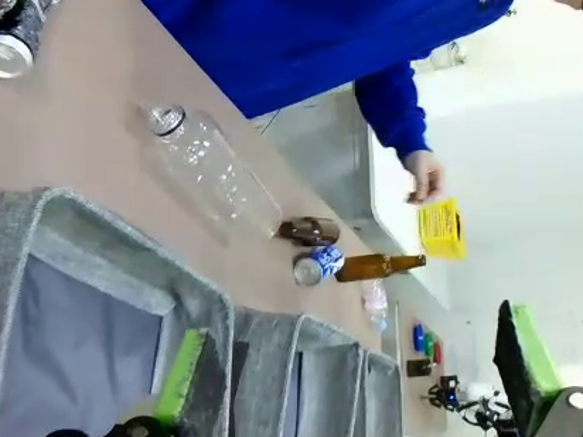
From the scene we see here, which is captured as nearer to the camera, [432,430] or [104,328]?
[104,328]

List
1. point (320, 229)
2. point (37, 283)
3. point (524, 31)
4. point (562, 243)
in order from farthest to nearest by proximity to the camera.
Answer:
1. point (562, 243)
2. point (524, 31)
3. point (320, 229)
4. point (37, 283)

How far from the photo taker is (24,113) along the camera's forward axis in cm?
41.0

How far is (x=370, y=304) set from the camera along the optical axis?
126.7 cm

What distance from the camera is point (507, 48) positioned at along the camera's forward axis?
2166 millimetres

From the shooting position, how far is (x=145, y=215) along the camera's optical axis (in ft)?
1.811

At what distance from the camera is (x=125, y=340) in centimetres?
48.9

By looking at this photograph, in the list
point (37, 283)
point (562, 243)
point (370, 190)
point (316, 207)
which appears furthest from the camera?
point (562, 243)

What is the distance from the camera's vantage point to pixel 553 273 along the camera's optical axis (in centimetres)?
298.5

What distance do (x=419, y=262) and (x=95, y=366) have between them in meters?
0.742

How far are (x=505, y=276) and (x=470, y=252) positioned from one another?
0.293 metres

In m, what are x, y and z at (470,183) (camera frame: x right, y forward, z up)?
(0.962, 2.645, 0.187)

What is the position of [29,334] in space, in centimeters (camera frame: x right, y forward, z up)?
(-21.7, 37.9, -9.7)

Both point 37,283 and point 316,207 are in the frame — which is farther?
point 316,207

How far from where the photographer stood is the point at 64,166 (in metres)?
0.452

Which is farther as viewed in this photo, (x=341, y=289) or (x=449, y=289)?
(x=449, y=289)

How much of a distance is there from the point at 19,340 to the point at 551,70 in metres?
2.336

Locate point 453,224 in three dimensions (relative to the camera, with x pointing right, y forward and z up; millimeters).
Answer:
(781, 2396, -31)

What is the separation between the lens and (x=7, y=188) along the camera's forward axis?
38.8 cm

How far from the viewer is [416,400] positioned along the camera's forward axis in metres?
2.123

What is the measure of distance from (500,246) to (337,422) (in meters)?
2.724

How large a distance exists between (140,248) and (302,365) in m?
0.455

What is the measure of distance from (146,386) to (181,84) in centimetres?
37.9
